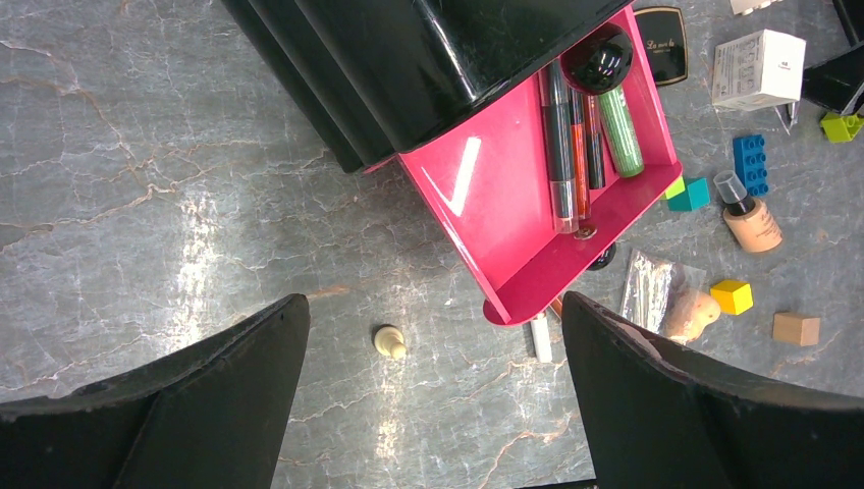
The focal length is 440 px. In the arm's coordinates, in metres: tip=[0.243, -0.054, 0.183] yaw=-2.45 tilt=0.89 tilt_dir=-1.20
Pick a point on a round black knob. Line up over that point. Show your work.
Round black knob: pixel (598, 60)
Spot straight below the gripper: (346, 261)
Gap right in the picture ≈ 0.081 m
Gap up in the picture ≈ 0.095 m
Picture right, in the arm's axes = (cos(yaw), sin(yaw)) = (cos(-2.45), sin(-2.45)) = (-0.770, -0.638)
Picture up, in the arm's axes = (-sin(yaw), cos(yaw)) = (0.638, -0.770)
Move = gap right * picture right + gap up * picture up = 0.081 * (-0.770, -0.638) + 0.095 * (0.638, -0.770) = (-0.002, -0.125) m
Target = tip + move = (0.243, -0.054) + (-0.002, -0.125) = (0.241, -0.179) m
Length of the move = sqrt((-0.002)^2 + (-0.125)^2) = 0.125 m
Lined up to begin with (within 0.02 m)? 0.125 >= 0.02, so no
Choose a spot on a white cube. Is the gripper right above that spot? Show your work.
White cube: pixel (760, 60)
Spot straight below the gripper: (346, 261)
Gap right in the picture ≈ 0.360 m
Gap up in the picture ≈ 0.168 m
Picture right, in the arm's axes = (cos(yaw), sin(yaw)) = (cos(-2.45), sin(-2.45)) = (-0.770, -0.638)
Picture up, in the arm's axes = (-sin(yaw), cos(yaw)) = (0.638, -0.770)
Move = gap right * picture right + gap up * picture up = 0.360 * (-0.770, -0.638) + 0.168 * (0.638, -0.770) = (-0.170, -0.359) m
Target = tip + move = (0.243, -0.054) + (-0.170, -0.359) = (0.073, -0.413) m
Length of the move = sqrt((-0.170)^2 + (-0.359)^2) = 0.397 m
Lined up (within 0.02 m)? 0.397 >= 0.02, so no
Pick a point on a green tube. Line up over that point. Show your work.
Green tube: pixel (616, 117)
Spot straight below the gripper: (346, 261)
Gap right in the picture ≈ 0.171 m
Gap up in the picture ≈ 0.096 m
Picture right, in the arm's axes = (cos(yaw), sin(yaw)) = (cos(-2.45), sin(-2.45)) = (-0.770, -0.638)
Picture up, in the arm's axes = (-sin(yaw), cos(yaw)) = (0.638, -0.770)
Move = gap right * picture right + gap up * picture up = 0.171 * (-0.770, -0.638) + 0.096 * (0.638, -0.770) = (-0.070, -0.183) m
Target = tip + move = (0.243, -0.054) + (-0.070, -0.183) = (0.173, -0.237) m
Length of the move = sqrt((-0.070)^2 + (-0.183)^2) = 0.196 m
Lined up to begin with (within 0.02 m)? 0.196 >= 0.02, so no
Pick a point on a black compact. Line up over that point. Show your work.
Black compact: pixel (658, 19)
Spot straight below the gripper: (346, 261)
Gap right in the picture ≈ 0.265 m
Gap up in the picture ≈ 0.199 m
Picture right, in the arm's axes = (cos(yaw), sin(yaw)) = (cos(-2.45), sin(-2.45)) = (-0.770, -0.638)
Picture up, in the arm's axes = (-sin(yaw), cos(yaw)) = (0.638, -0.770)
Move = gap right * picture right + gap up * picture up = 0.265 * (-0.770, -0.638) + 0.199 * (0.638, -0.770) = (-0.077, -0.322) m
Target = tip + move = (0.243, -0.054) + (-0.077, -0.322) = (0.166, -0.376) m
Length of the move = sqrt((-0.077)^2 + (-0.322)^2) = 0.331 m
Lined up to begin with (within 0.02 m)? 0.331 >= 0.02, so no
